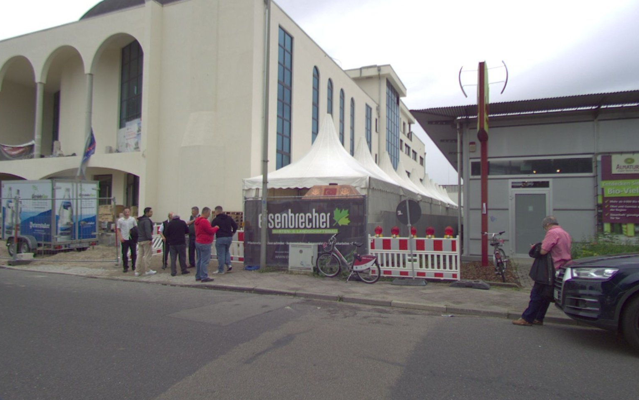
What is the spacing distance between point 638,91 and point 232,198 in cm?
1490

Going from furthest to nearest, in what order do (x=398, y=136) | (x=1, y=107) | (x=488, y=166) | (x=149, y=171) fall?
1. (x=398, y=136)
2. (x=1, y=107)
3. (x=149, y=171)
4. (x=488, y=166)

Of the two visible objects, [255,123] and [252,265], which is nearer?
[252,265]

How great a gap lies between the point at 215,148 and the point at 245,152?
4.83 ft

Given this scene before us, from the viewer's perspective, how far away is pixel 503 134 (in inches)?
545

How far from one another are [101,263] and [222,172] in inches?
272

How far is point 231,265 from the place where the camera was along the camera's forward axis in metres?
10.8

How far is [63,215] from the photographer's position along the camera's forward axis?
14.0 meters

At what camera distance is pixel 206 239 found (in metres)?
9.74

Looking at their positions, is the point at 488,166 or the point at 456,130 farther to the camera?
the point at 456,130

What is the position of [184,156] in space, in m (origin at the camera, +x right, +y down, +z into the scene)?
(-6.24, -1.96, 18.92)

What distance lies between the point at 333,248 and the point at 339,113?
801 inches

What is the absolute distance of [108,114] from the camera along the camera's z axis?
944 inches

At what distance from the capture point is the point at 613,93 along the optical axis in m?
11.4

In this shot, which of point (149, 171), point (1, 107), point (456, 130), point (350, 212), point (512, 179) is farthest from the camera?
point (1, 107)

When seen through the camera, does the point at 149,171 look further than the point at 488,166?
Yes

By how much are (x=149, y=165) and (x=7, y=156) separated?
11624mm

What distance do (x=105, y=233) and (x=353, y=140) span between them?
19.3 meters

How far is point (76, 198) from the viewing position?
14.3 metres

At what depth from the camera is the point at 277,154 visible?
20.8 m

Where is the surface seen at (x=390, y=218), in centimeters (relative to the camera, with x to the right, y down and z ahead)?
(267, 68, 1548)

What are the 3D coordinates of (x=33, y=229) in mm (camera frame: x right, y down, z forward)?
(-9819, 979, 14097)

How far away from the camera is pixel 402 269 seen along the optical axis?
12.3m
